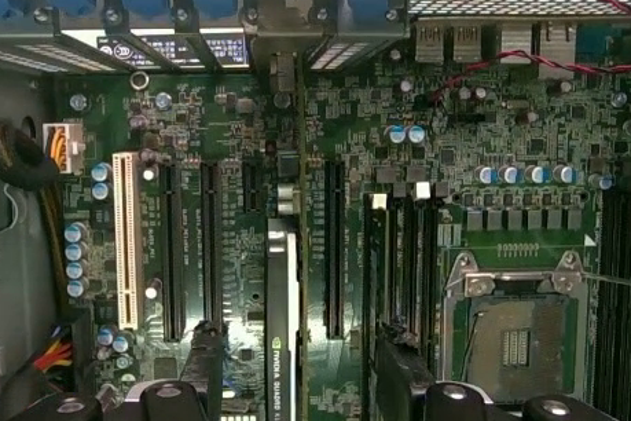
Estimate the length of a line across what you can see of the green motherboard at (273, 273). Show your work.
Actual span ≈ 26.6 cm
Opposite edges: (83, 287), (600, 251)
Apparent span = √((600 − 83)² + (287 − 251)²) = 518 px
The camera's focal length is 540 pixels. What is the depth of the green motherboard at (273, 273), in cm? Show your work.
Depth = focal length × actual span / apparent span = 540 × 26.6 / 518 = 27.7 cm
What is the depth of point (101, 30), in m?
0.166
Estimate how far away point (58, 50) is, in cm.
18.7
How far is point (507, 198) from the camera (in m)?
0.274
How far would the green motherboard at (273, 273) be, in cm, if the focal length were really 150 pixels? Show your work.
Depth = focal length × actual span / apparent span = 150 × 26.6 / 518 = 7.7 cm
